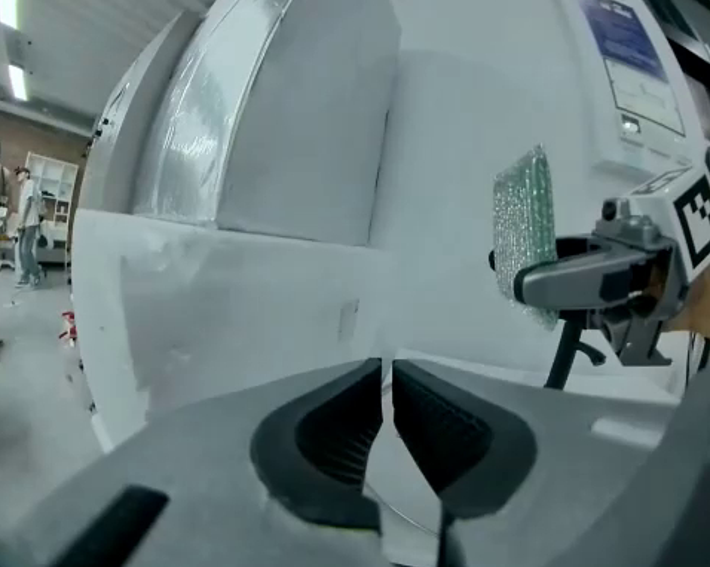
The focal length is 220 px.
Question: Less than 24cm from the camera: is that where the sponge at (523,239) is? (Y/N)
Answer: Y

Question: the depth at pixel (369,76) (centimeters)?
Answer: 37.1cm

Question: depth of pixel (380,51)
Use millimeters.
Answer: 378mm

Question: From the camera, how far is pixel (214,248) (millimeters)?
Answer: 126mm

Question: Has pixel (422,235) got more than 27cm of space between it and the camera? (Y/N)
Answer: Y

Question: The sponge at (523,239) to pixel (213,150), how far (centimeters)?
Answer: 30.9cm

